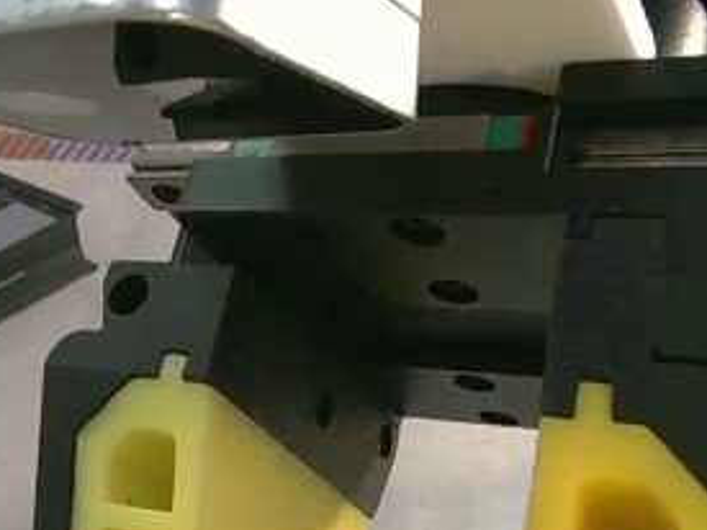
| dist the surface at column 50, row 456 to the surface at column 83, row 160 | 26in. |
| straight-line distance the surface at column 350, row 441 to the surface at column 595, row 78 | 3in. |
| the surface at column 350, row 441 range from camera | 6in. |
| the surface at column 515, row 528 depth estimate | 15in. |
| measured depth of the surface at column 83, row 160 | 30in. |
